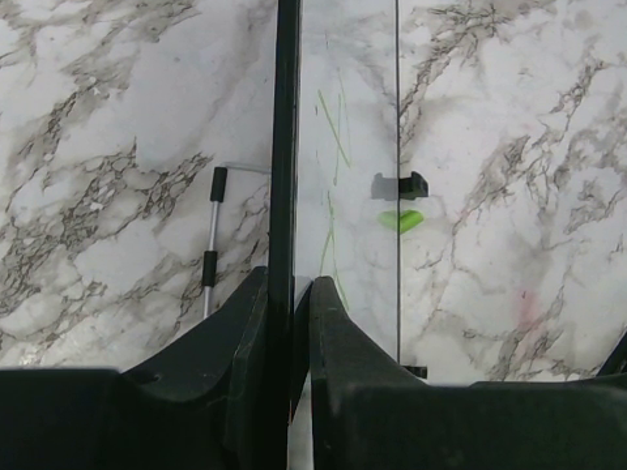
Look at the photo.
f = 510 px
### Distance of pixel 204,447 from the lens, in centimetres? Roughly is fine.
6cm

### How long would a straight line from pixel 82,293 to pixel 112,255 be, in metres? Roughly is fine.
0.03m

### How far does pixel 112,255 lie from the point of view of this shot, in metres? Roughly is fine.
0.36m

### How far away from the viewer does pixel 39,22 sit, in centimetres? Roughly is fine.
36cm

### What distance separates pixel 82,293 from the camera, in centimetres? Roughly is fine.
35cm

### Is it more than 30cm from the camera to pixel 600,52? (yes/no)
Yes

